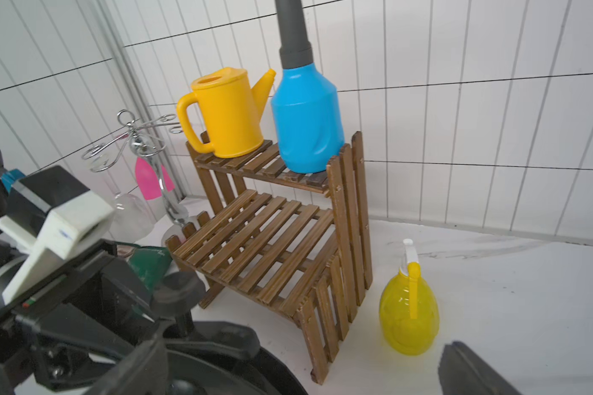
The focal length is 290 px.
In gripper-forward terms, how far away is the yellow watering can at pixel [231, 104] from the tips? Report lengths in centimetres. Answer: 40.3
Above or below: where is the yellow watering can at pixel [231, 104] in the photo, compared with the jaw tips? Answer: above
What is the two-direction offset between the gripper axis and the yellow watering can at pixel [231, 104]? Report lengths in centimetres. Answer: 11.8 to the left, 0.4 up
